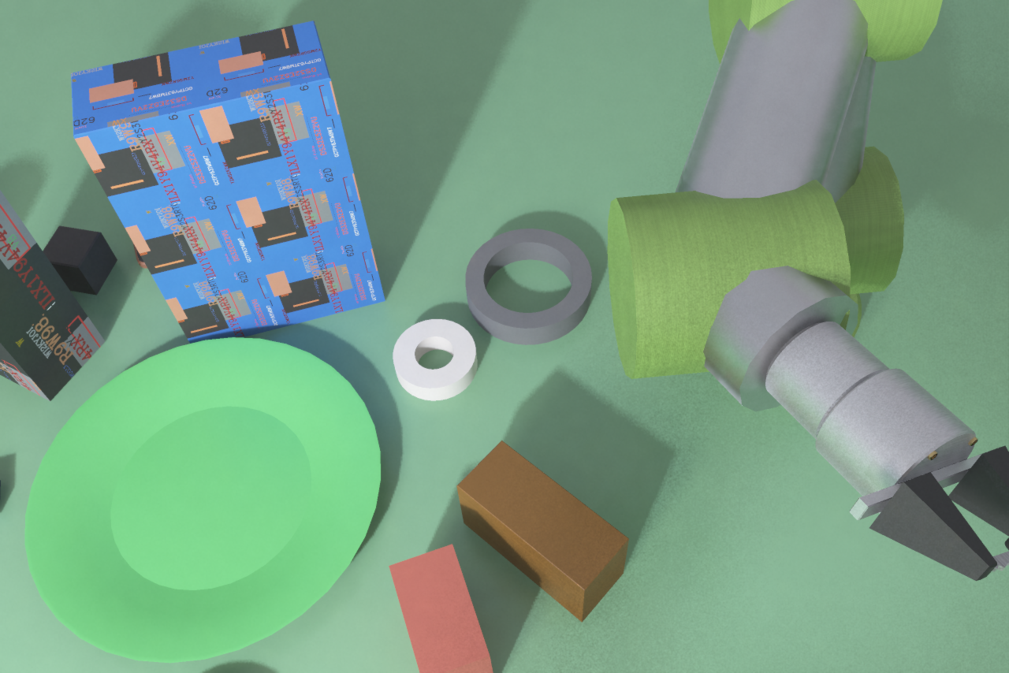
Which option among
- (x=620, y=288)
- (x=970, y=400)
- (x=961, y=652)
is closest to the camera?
(x=620, y=288)

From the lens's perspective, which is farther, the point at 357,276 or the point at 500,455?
the point at 357,276

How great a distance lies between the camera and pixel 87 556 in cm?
69.0

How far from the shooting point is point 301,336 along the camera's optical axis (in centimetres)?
80.6

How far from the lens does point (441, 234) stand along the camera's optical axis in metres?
0.86

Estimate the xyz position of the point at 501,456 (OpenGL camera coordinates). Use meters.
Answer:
(-0.002, -0.084, -0.661)

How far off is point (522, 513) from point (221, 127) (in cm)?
32.6

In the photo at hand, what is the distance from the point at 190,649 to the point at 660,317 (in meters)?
0.39

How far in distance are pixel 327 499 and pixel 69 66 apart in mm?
618

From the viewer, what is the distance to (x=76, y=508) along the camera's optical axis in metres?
0.71

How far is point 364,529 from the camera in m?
0.68

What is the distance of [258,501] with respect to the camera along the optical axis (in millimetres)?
716

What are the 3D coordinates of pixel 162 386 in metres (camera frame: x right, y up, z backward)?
(-0.277, -0.041, -0.768)

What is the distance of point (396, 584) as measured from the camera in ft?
1.99

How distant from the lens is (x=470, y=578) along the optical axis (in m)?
0.68

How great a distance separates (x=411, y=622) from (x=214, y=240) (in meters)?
0.32

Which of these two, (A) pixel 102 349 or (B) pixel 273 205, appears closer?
(B) pixel 273 205

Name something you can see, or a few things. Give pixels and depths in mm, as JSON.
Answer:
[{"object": "plate", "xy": [202, 500], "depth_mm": 719}]
